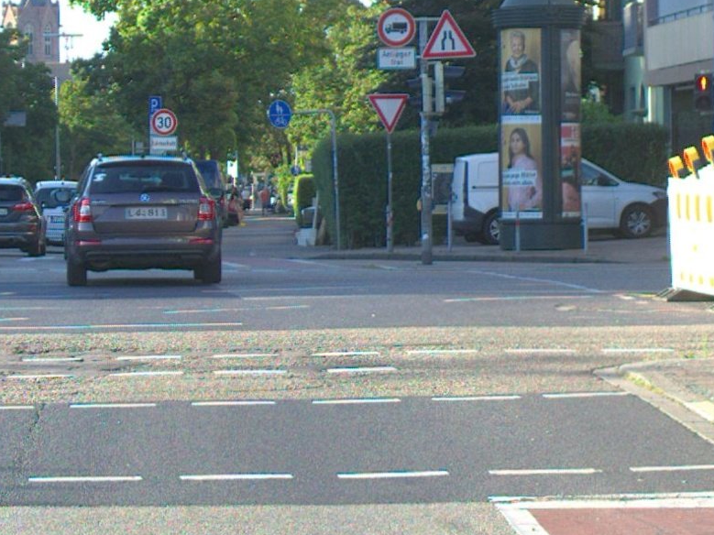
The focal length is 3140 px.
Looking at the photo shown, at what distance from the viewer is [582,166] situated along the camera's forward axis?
188 ft

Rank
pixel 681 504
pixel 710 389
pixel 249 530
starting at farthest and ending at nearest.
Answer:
1. pixel 710 389
2. pixel 681 504
3. pixel 249 530

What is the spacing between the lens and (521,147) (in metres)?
62.4

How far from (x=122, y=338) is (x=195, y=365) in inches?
92.6

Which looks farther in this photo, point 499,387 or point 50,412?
point 499,387

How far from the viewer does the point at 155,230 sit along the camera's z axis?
3388cm

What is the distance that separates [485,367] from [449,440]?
15.4ft

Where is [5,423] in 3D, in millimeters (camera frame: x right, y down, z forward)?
(-1926, 854, 17202)

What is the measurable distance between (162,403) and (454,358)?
3.70 meters

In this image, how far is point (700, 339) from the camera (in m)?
23.4

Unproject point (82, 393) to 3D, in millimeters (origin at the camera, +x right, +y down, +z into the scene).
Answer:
(-1681, 765, 19160)

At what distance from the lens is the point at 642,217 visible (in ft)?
205

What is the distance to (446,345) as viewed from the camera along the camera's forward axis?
22.8 meters

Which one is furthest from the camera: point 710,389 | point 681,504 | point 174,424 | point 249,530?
point 710,389

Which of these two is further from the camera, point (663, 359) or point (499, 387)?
point (663, 359)

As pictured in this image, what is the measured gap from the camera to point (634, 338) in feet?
77.2

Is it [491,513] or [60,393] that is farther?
[60,393]

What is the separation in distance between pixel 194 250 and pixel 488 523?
2139cm

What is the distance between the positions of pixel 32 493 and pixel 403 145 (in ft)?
171

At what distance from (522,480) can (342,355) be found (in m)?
7.72

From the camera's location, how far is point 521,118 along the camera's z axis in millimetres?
66080

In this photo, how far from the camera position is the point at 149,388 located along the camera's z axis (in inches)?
758

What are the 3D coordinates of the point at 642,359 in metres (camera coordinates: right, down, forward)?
(1.93, 0.62, 21.43)
